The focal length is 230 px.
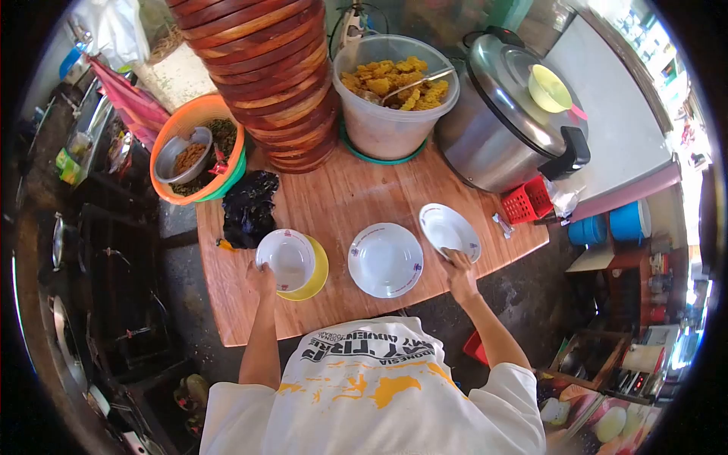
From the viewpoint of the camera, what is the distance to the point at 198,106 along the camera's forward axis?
0.59m

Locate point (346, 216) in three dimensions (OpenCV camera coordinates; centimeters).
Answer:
(-4.3, -1.4, 67.0)

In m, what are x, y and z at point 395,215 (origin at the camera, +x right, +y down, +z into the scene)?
(0.097, -0.018, 0.673)

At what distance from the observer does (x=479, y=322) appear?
417 millimetres

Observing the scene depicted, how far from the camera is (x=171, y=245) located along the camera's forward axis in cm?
143.0

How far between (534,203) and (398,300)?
1.856 ft

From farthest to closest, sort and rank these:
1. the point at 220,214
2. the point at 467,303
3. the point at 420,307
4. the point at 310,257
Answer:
the point at 420,307 → the point at 220,214 → the point at 310,257 → the point at 467,303

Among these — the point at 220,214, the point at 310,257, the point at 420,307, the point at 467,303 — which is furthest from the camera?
the point at 420,307

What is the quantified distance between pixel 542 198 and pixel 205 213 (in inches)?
44.22

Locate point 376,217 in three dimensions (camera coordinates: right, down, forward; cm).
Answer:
(4.3, -1.1, 66.8)

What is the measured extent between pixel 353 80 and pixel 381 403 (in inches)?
25.31

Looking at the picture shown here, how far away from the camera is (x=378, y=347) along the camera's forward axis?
0.33m

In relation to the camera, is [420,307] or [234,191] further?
[420,307]

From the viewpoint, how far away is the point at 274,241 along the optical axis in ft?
1.91

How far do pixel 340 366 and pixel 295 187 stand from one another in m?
0.54

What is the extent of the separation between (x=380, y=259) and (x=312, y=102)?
1.362ft

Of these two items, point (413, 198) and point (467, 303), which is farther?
point (413, 198)

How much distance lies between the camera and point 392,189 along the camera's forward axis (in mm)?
688

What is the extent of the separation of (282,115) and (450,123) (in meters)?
0.45

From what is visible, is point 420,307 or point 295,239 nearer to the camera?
point 295,239

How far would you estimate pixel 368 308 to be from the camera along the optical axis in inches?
24.06

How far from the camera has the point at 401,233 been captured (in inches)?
25.01

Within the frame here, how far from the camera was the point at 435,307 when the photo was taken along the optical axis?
1359 mm
